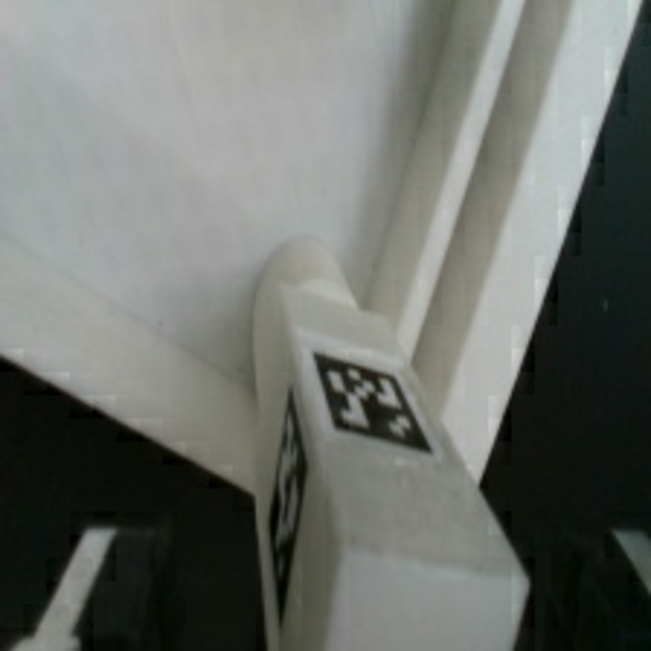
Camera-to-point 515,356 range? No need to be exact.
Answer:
14 cm.
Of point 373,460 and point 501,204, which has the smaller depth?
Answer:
Point 373,460.
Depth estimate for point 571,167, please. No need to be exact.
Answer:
13 cm.
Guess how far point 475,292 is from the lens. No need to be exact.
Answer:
14 cm.
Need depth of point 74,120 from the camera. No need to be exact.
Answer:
13 cm.
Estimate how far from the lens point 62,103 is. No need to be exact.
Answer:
12 cm.
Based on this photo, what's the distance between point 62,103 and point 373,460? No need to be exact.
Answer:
10 cm.
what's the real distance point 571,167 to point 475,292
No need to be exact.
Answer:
3 cm.
